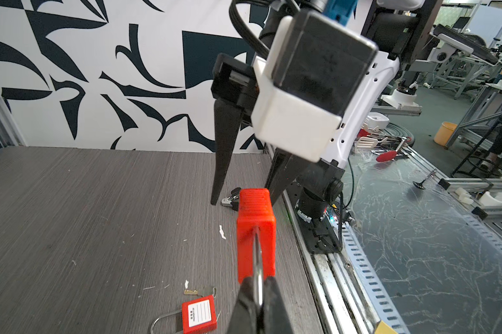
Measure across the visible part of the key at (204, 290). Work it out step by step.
Physical span ≈ 5.1 cm
Endpoints: (183, 290), (216, 291)
Span in the image = √((216 - 183)² + (291 - 290)²) = 33 px
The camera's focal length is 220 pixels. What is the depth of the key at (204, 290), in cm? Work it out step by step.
Distance from the camera = focal length × physical span / span in the image = 220 × 5.1 / 33 = 34.0 cm
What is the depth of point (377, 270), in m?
0.416
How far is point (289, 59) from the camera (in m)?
0.077
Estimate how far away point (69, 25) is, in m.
0.499
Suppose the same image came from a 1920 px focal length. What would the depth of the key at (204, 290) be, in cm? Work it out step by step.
Distance from the camera = focal length × physical span / span in the image = 1920 × 5.1 / 33 = 296.7 cm
